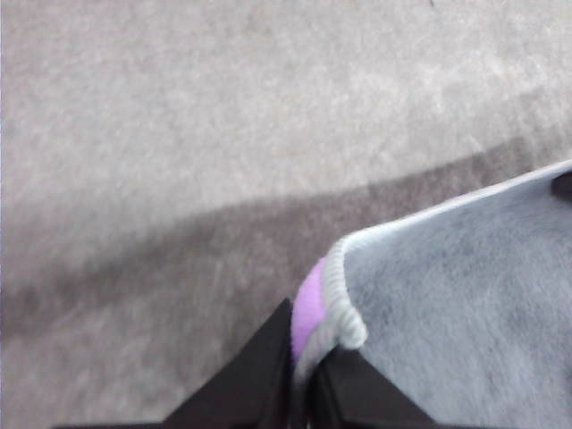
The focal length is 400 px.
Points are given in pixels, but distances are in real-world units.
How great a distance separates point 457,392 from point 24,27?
210 millimetres

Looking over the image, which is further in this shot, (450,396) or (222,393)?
(450,396)

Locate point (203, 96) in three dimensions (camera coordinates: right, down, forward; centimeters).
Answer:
(-3.5, -4.3, 15.0)

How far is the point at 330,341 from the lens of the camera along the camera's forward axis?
89 millimetres

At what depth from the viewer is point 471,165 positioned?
213 mm

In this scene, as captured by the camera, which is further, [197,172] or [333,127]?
[333,127]

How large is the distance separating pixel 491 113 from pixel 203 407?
220 mm

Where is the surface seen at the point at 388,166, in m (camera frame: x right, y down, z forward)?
(0.042, -0.022, 0.186)

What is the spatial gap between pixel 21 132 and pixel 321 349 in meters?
0.107

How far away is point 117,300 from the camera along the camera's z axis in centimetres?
12.6

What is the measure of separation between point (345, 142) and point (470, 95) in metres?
0.093

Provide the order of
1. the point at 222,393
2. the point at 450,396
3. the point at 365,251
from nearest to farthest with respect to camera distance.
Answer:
the point at 222,393
the point at 365,251
the point at 450,396

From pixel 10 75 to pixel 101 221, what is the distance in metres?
0.051

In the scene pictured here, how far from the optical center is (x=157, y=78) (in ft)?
0.470

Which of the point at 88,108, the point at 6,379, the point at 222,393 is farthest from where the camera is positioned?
the point at 88,108

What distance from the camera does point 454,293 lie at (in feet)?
0.602

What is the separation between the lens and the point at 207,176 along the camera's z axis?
146 mm

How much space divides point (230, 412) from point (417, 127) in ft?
0.545

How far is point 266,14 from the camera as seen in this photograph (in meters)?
0.169

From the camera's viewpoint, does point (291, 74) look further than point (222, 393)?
Yes

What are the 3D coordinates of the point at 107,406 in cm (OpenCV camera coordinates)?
(-5.6, 5.7, 12.0)

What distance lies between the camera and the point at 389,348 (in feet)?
0.542

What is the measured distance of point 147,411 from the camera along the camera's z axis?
0.125 m
